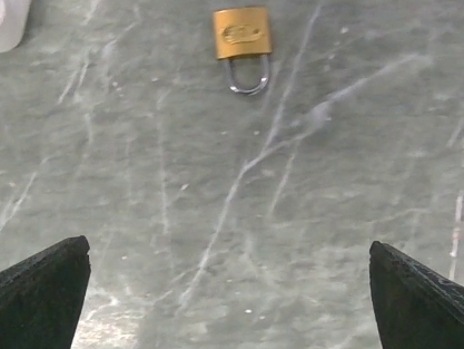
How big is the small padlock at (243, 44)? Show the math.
Actual size ≈ 5.7 cm
Edges: (239, 7), (249, 94)
Apparent size = √((249 - 239)² + (94 - 7)²) = 88 px
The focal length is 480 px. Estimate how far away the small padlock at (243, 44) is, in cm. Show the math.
Depth = focal length × actual size / apparent size = 480 × 5.7 / 88 = 31.1 cm
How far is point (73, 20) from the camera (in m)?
0.320
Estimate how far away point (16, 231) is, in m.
0.324
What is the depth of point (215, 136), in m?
0.334
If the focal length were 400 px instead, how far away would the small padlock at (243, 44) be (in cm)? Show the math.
Depth = focal length × actual size / apparent size = 400 × 5.7 / 88 = 25.9 cm
